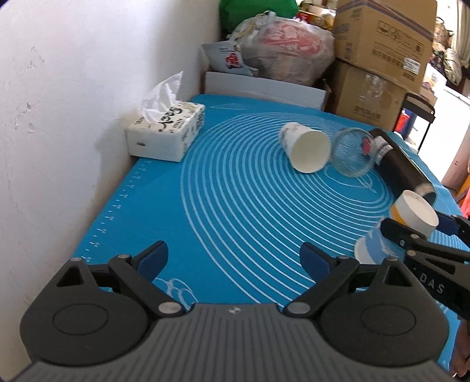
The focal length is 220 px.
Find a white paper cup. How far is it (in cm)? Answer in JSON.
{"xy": [305, 150], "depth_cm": 30.6}
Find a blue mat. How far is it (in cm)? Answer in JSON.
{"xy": [206, 205], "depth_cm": 25.4}
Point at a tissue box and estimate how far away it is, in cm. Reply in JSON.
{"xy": [167, 132], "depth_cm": 28.4}
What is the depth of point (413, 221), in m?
0.14
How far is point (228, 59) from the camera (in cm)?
52.4
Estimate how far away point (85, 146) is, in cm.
20.5
